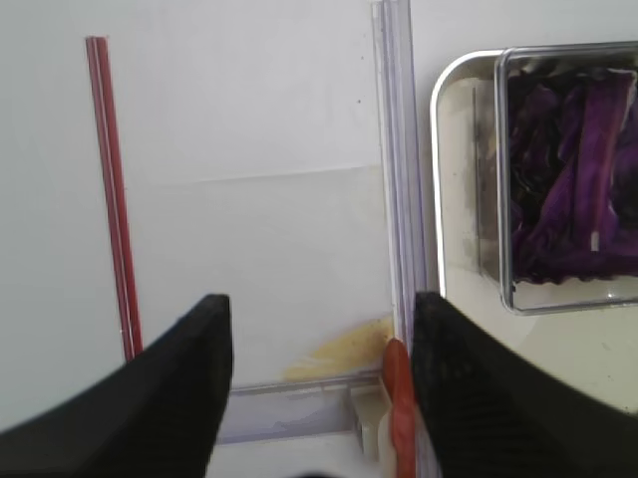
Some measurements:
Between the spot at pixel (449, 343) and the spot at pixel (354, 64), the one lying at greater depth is the spot at pixel (354, 64).
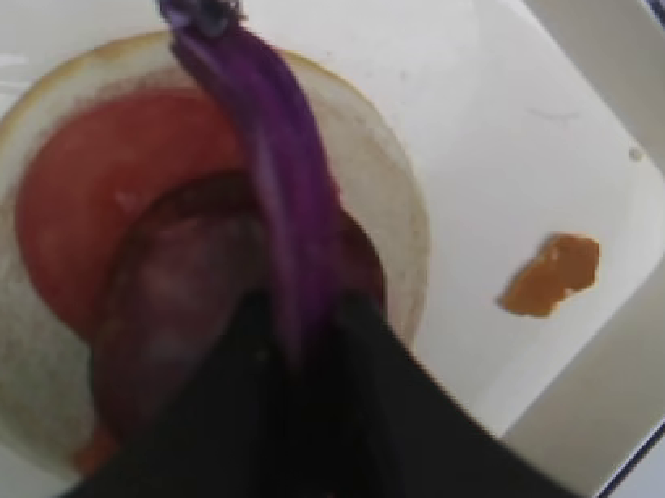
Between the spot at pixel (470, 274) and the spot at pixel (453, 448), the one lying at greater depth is the spot at pixel (470, 274).
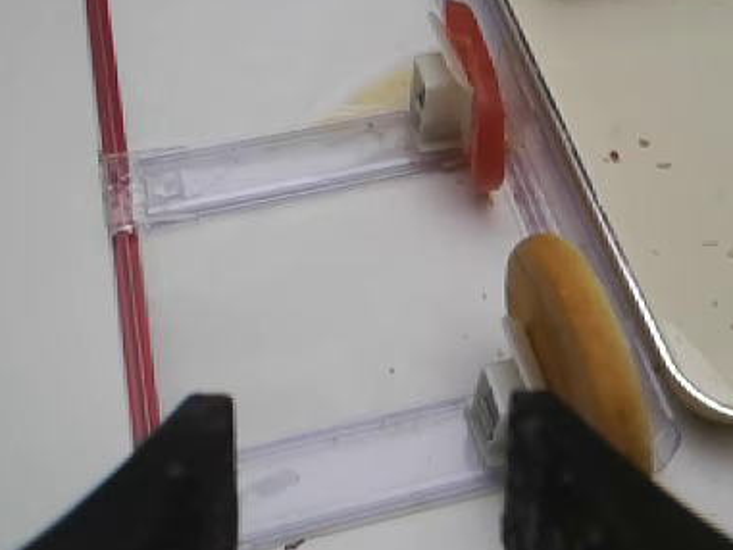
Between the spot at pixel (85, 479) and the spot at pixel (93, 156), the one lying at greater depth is the spot at pixel (93, 156).
